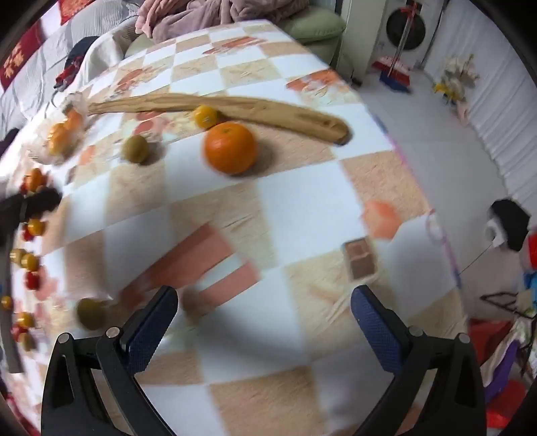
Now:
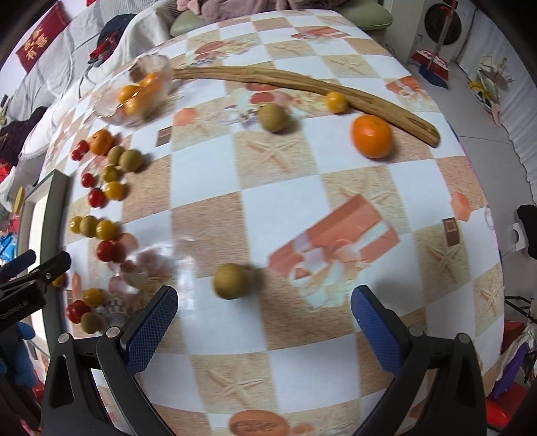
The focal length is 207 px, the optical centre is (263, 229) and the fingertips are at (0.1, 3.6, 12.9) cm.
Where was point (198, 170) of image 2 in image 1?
[83, 209]
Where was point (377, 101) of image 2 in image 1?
[259, 105]
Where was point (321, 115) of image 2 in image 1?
[190, 135]
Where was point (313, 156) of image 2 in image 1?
[166, 185]
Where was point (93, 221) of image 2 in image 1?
[23, 253]
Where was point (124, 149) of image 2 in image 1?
[46, 188]
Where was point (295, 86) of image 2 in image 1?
[174, 108]
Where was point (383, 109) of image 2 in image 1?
[263, 112]
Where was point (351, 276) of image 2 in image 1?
[191, 322]
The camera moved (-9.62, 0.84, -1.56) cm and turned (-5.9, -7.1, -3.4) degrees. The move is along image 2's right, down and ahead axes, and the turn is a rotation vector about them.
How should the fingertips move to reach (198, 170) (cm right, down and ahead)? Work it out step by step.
Same point in image 1: (83, 209)
Lens distortion: too large to triangulate
Depth ≈ 17.7 cm
Right of the camera ≈ -5.9 cm
Down from the camera ≈ -5.4 cm
Offset = (right, down, depth) - fingertips = (-5.9, -5.4, 17.7) - (0.1, 3.6, 12.9) = (-6.0, -9.0, 4.8) cm
Between the fingers? no
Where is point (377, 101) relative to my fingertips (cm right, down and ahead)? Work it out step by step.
Same point in image 1: (259, 105)
Lens distortion: too large to triangulate
Depth ≈ 16.0 cm
Right of the camera ≈ 11.8 cm
Down from the camera ≈ -13.2 cm
Offset = (right, down, depth) - fingertips = (11.8, -13.2, 16.0) - (0.1, 3.6, 12.9) = (11.7, -16.8, 3.1) cm
Between the fingers? no
